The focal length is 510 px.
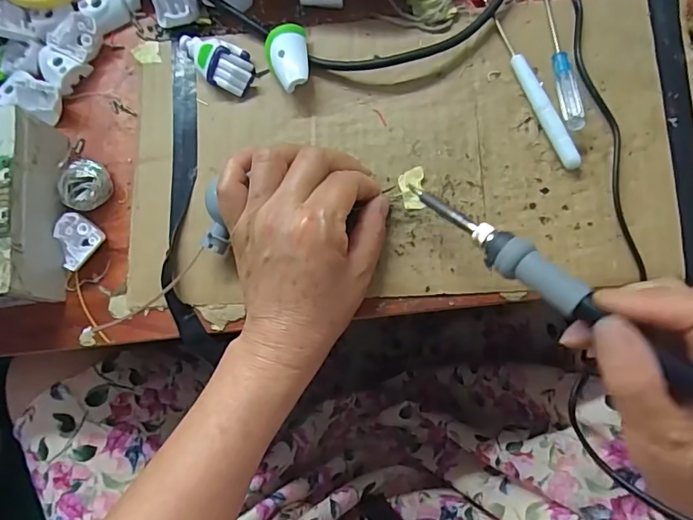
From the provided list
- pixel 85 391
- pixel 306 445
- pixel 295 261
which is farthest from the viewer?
pixel 306 445

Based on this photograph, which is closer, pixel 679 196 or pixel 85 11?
pixel 679 196

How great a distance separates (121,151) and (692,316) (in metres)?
0.35

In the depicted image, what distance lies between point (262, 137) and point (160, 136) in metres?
0.07

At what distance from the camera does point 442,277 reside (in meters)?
0.31

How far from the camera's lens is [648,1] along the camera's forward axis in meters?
0.33

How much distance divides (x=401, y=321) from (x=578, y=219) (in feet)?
1.28

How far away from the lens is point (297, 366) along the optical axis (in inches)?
10.91

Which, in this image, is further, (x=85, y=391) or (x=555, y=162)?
(x=85, y=391)

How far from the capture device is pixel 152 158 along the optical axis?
1.145ft

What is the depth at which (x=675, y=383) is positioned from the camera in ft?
0.71

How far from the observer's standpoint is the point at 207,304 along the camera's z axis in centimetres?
33.0

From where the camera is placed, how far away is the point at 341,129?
1.113 feet

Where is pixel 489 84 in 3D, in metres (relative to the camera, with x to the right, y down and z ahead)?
(0.093, -0.114, 0.329)

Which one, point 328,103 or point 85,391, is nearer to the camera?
point 328,103

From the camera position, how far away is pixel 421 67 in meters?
0.34

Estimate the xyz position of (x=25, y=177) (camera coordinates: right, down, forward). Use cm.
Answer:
(-20.2, -5.2, 31.9)

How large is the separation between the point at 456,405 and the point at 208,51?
1.322 feet

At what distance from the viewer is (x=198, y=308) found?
32.9cm

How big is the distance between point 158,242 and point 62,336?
0.296 feet

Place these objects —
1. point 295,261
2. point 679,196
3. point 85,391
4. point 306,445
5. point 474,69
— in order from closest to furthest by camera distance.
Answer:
point 295,261
point 679,196
point 474,69
point 85,391
point 306,445

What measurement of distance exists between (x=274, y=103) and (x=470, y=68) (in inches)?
5.25

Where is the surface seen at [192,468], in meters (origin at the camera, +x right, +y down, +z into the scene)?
(-0.078, 0.105, 0.257)
